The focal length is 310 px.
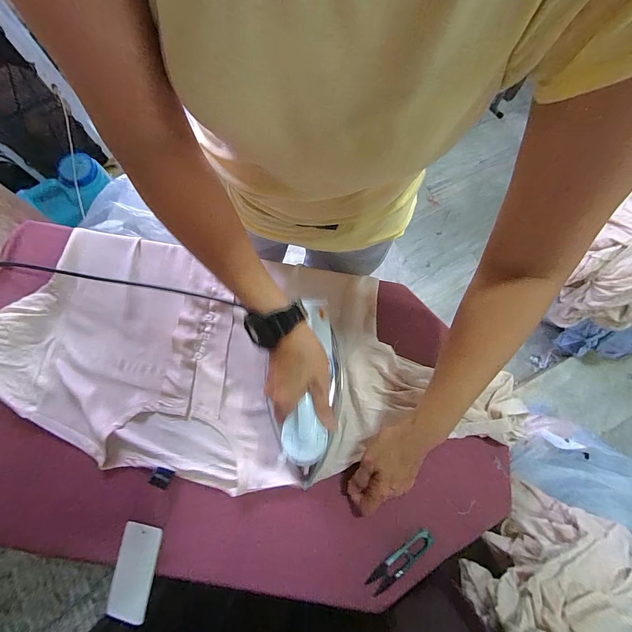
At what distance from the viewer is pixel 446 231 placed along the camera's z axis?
1478 mm

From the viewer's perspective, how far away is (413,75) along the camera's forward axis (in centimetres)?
19.1

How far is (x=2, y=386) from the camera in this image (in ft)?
1.432

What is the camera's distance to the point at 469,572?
71.9 centimetres

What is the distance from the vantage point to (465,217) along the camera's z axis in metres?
1.497

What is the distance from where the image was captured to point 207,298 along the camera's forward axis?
504 millimetres

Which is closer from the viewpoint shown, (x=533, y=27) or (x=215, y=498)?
(x=533, y=27)

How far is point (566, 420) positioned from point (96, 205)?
1833 millimetres

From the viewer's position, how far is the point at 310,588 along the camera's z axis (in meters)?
0.382

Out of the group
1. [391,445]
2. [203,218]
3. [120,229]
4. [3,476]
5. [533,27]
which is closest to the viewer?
[533,27]

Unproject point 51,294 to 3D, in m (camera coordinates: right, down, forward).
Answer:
(-0.419, -0.033, 0.485)

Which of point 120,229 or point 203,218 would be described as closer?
point 203,218

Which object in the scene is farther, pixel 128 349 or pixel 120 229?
pixel 120 229

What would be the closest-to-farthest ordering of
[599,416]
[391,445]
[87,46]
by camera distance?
[87,46], [391,445], [599,416]

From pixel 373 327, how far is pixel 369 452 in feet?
0.645

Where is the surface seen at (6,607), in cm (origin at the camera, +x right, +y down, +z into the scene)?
(-58.0, 54.7, 57.5)

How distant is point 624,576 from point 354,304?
76.5cm

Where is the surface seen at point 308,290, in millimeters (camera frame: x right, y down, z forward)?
(-12, -43, 524)

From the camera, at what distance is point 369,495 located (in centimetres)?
38.3

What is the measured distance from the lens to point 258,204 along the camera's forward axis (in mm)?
397

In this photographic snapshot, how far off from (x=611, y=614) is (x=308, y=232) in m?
0.871

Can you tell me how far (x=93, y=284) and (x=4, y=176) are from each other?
3.965 ft

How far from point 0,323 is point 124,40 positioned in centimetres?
47.2
